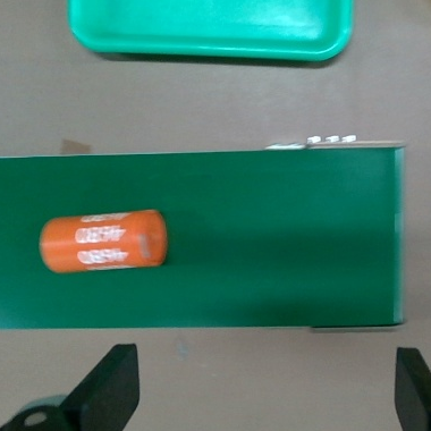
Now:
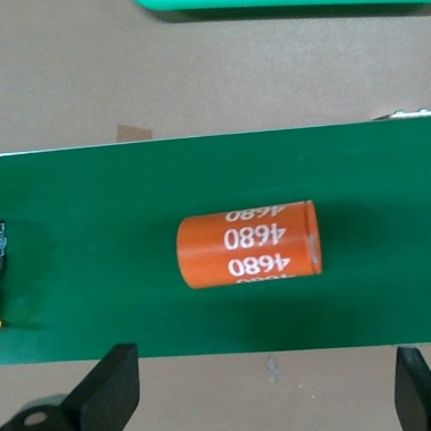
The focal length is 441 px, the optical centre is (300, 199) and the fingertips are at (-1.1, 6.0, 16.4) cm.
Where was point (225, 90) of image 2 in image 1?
[151, 117]
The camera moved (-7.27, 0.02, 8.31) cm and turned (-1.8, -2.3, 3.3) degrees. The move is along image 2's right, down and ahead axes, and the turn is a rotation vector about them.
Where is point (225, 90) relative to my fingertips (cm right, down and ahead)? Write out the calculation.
Match in image 1: (151, 117)
Lens distortion: small
Without the rotation = (151, 117) rotated by (1.8, 2.3, -3.3) degrees = (165, 112)
Parallax in x = 165 - 225 = -60 px
Pixels from centre = 165 - 300 = -135 px
Depth = (focal length * move right - pixels from centre * move ahead) / parallax = (441 * (-7.27) - (-135) * 8.31) / (-60) = (-3206.07 - (-1121.85)) / (-60) = -2084.22 / (-60) = 34.7 cm
Right of the camera = (x - centre x) * depth / focal length = (225 - 300) * 34.7 / 441 = -5.9 cm
Down from the camera = (y - centre y) * depth / focal length = (90 - 199) * 34.7 / 441 = -8.6 cm
Offset = (right, down, depth) - fingertips = (-5.9, -8.6, 34.7) - (-1.1, 6.0, 16.4) = (-4.8, -14.6, 18.3) cm
Would closing now pinch that exact spot? no
